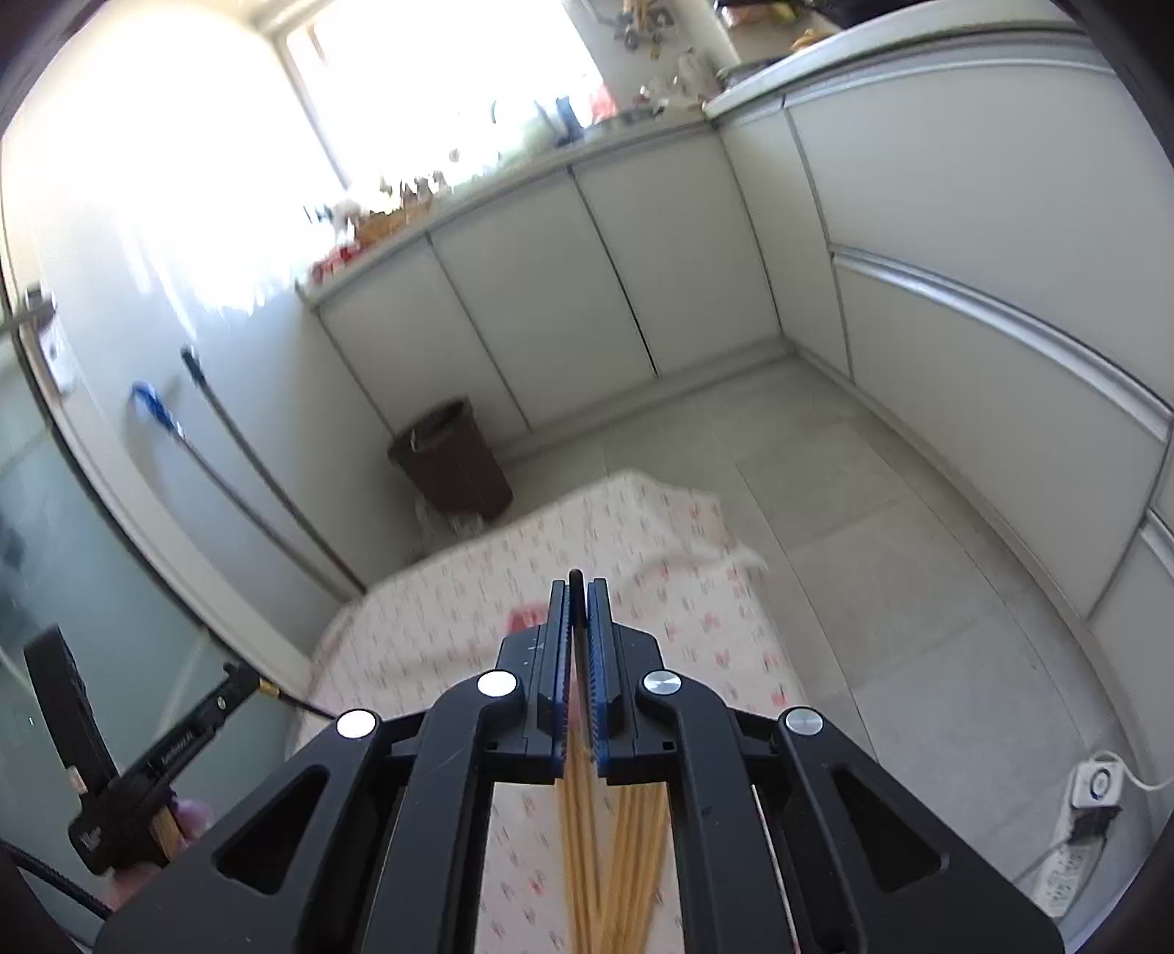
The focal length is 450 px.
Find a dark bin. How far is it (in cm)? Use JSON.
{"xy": [446, 455], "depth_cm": 105.9}
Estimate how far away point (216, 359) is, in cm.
69.6
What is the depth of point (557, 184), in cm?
95.1
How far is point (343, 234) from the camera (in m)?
1.150
